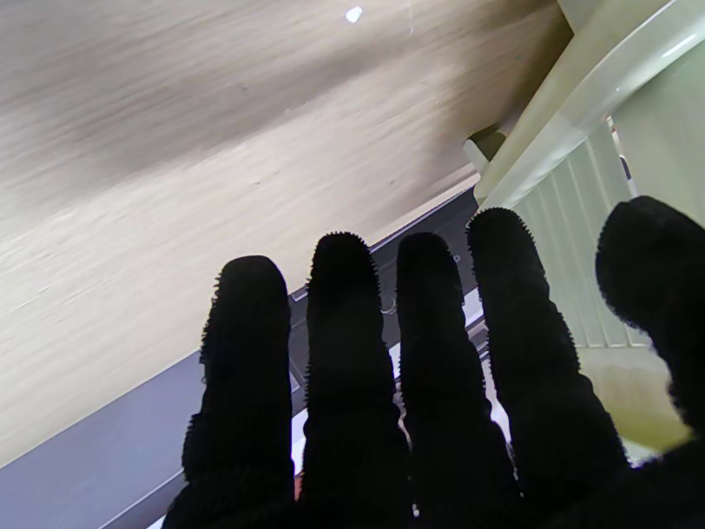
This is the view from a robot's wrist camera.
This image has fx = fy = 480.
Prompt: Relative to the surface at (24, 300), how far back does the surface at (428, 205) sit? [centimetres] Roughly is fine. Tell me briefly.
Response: Just about 30 centimeters.

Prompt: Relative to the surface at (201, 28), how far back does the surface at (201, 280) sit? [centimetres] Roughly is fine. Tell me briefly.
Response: Just about 19 centimeters.

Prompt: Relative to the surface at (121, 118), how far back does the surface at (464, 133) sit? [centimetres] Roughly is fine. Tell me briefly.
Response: Just about 19 centimeters.

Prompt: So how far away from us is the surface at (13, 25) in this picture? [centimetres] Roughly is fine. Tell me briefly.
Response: Maybe 10 centimeters.

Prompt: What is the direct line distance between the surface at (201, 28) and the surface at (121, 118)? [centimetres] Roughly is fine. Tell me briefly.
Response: About 4 centimeters, straight-line.

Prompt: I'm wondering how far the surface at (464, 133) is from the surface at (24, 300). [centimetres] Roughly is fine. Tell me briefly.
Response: Around 27 centimeters.

